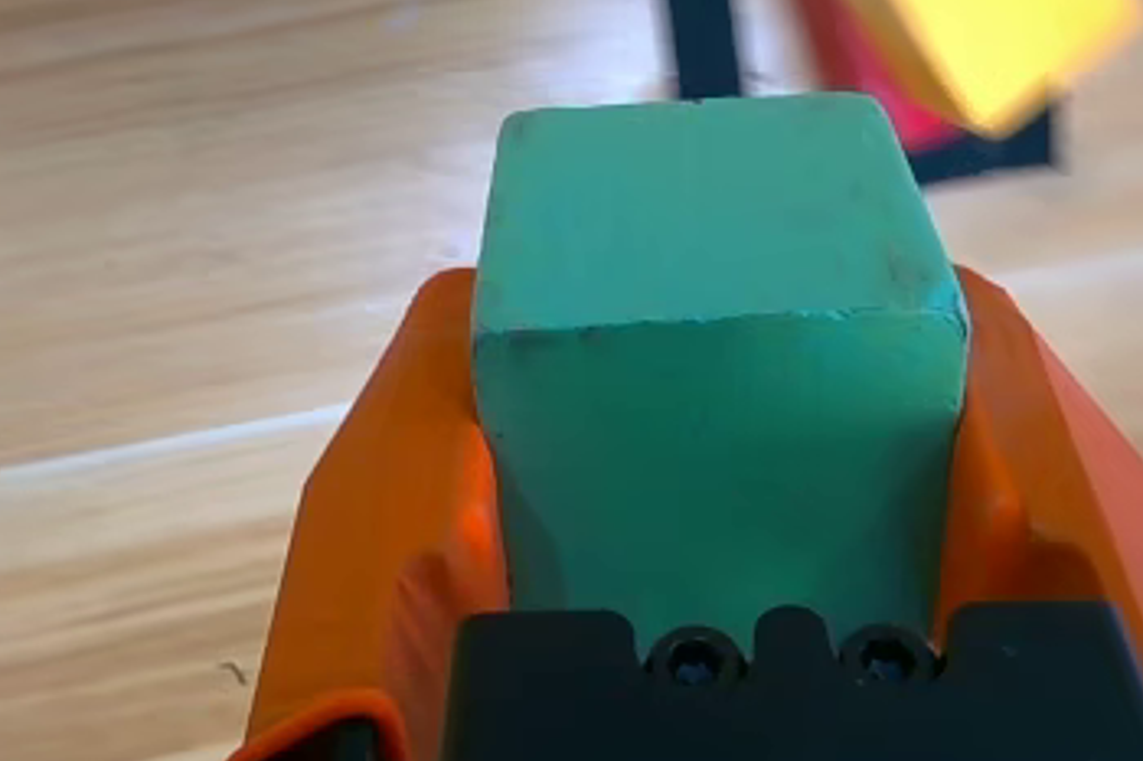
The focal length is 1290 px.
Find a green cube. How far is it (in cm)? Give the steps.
Position in the image: (716, 344)
Edges: (478, 385), (967, 357)
Span in the image = √((967 - 478)² + (385 - 357)²) = 490 px
True span ≈ 4.3 cm
Distance from the camera = focal length × true span / span in the image = 1290 × 4.3 / 490 = 11.3 cm
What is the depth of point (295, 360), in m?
0.322
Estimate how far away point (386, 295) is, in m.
0.321
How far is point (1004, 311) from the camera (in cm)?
13.0
